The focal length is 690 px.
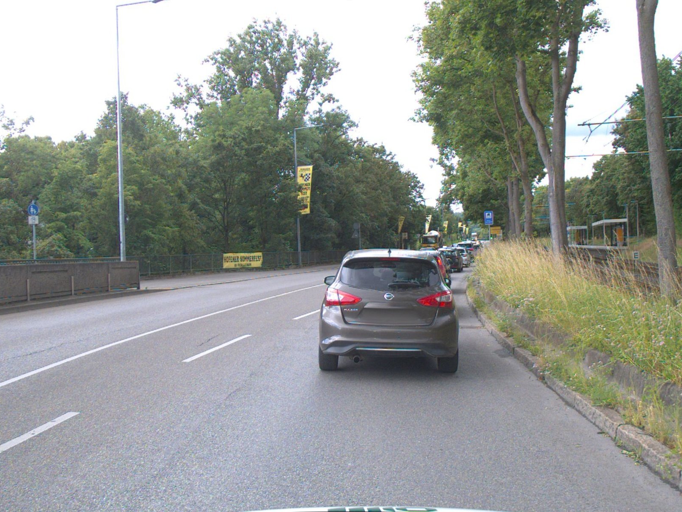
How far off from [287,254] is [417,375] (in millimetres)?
42422

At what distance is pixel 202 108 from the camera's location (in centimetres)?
7037

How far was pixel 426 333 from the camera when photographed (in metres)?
8.07

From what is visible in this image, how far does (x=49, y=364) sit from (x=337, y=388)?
4006mm

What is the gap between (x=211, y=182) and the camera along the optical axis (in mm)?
46917

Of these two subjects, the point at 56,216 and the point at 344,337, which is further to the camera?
the point at 56,216

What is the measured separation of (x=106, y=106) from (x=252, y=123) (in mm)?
15138

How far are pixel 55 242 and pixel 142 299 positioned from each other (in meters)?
11.4

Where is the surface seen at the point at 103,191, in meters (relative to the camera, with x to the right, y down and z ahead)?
(-12.01, -3.10, 34.84)

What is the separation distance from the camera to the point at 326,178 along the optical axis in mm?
59072

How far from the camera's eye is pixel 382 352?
8099 mm

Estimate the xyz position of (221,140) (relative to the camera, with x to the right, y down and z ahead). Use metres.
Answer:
(-8.49, -7.85, 49.05)

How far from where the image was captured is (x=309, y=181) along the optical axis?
175 ft

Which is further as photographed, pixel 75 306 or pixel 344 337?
pixel 75 306

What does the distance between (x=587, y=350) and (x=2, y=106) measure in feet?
113

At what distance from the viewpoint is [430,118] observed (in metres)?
28.2

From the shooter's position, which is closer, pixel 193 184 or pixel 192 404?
pixel 192 404

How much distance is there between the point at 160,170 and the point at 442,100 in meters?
21.2

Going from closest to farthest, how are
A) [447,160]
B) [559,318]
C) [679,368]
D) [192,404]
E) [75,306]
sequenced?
[679,368]
[192,404]
[559,318]
[75,306]
[447,160]

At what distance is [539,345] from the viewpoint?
9.52 meters

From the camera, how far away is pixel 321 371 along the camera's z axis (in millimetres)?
8783

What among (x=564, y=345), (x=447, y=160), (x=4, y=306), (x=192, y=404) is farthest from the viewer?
(x=447, y=160)

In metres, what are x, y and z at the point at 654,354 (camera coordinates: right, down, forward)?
(2.95, 0.88, 6.44)
